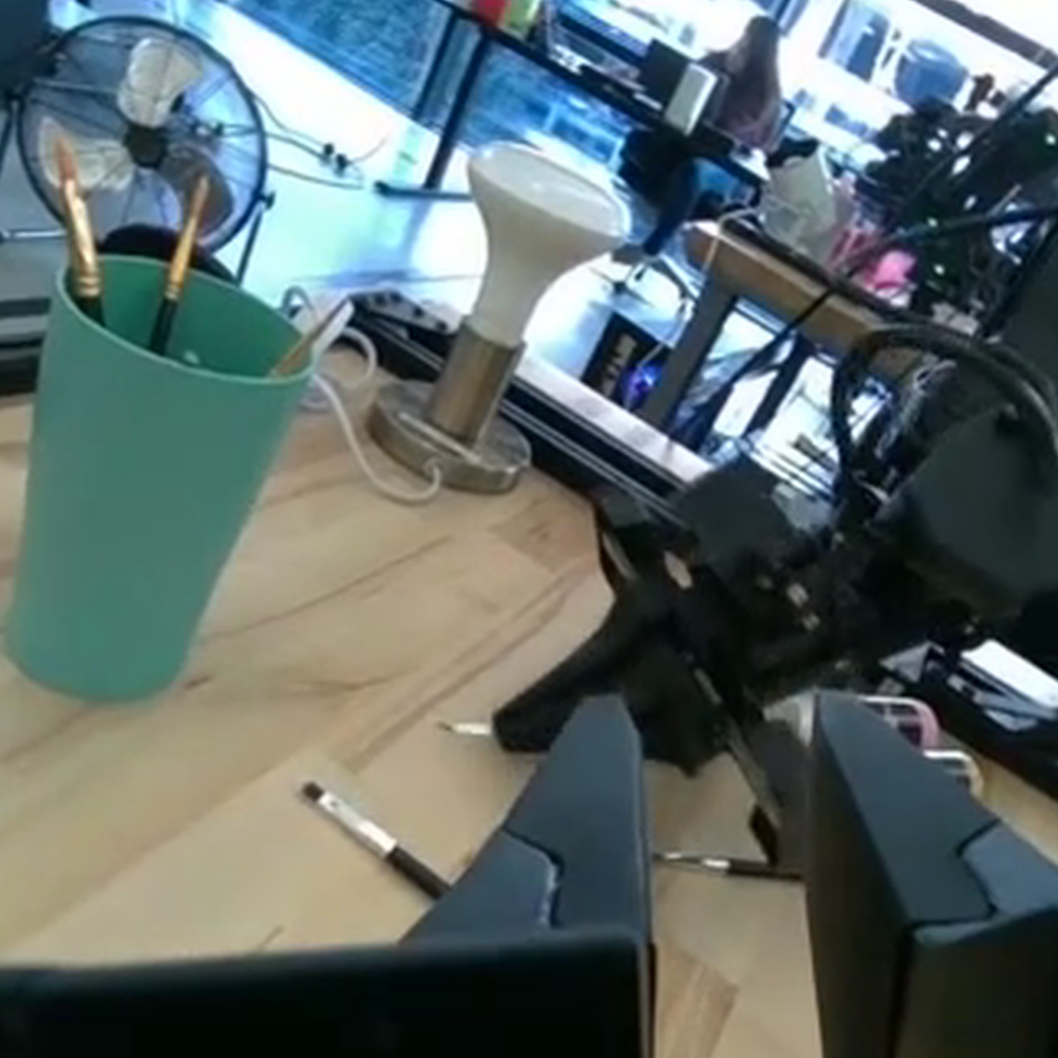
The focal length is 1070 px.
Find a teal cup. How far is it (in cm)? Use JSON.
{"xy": [162, 427], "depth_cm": 30.0}
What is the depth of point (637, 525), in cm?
44.5
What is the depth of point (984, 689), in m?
0.662
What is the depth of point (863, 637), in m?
0.422
